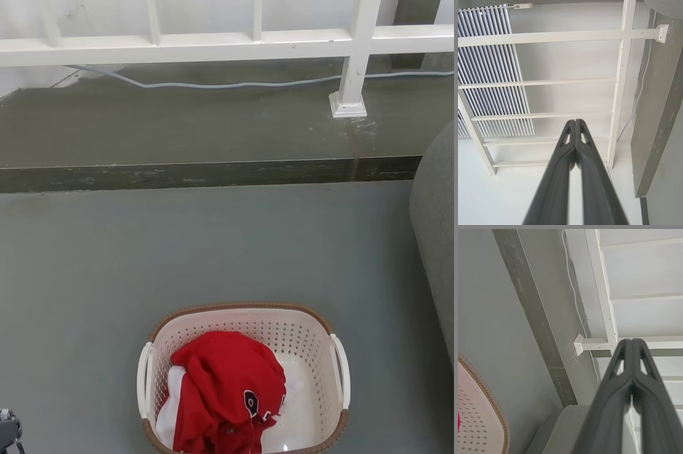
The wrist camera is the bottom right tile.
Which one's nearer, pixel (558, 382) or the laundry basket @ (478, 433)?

The laundry basket @ (478, 433).

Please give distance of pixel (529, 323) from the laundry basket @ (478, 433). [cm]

40.1 cm.

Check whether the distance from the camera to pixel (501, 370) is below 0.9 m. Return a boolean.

True

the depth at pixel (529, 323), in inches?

32.5 in.

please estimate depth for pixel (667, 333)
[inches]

42.6 in.

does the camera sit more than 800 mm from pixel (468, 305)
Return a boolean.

False

